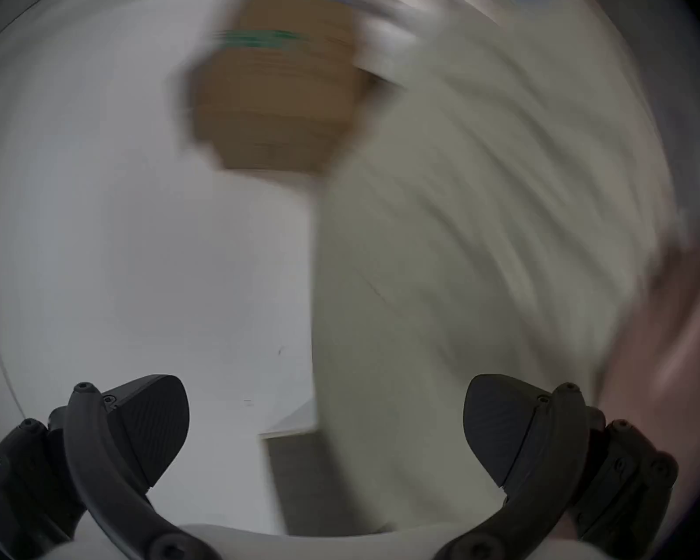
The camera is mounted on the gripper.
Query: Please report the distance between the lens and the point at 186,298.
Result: approximately 104.0 centimeters
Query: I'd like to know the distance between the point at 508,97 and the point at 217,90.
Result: approximately 65.2 centimeters
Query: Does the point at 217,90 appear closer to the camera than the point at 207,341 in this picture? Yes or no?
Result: yes
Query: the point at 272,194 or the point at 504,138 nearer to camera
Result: the point at 504,138
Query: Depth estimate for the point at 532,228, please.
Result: approximately 20.0 centimeters
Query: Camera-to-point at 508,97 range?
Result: approximately 18.8 centimeters
